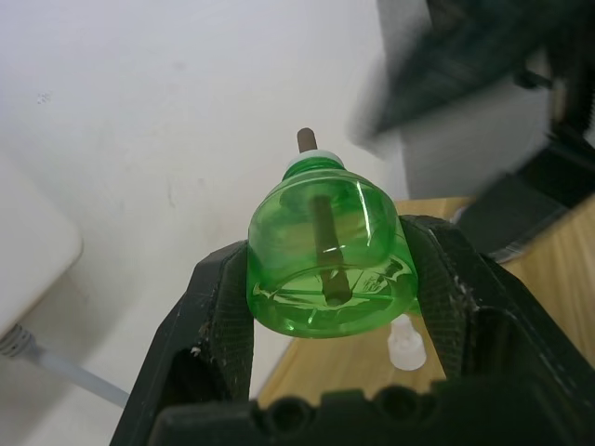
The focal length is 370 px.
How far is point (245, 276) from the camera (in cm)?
9.5
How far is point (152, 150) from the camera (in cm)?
30.7
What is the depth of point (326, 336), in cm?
10.1
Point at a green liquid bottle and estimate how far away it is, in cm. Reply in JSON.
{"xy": [331, 269], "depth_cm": 8.5}
